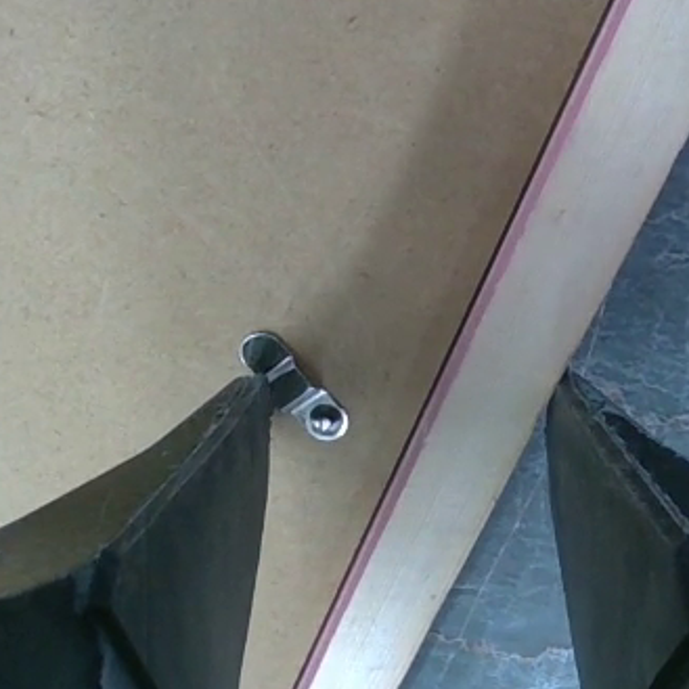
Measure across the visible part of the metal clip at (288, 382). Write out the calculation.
Physical size ≈ 2.4 cm
Endpoints: (247, 336), (338, 437)
Size in the image = √((338 - 247)² + (437 - 336)²) = 136 px
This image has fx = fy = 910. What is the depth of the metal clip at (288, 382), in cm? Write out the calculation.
Depth = focal length · physical size / size in the image = 910 · 2.4 / 136 = 16.1 cm
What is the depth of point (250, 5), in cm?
13.4
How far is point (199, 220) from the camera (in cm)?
14.7
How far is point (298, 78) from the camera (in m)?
0.138
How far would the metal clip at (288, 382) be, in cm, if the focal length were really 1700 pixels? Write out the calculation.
Depth = focal length · physical size / size in the image = 1700 · 2.4 / 136 = 30.0 cm
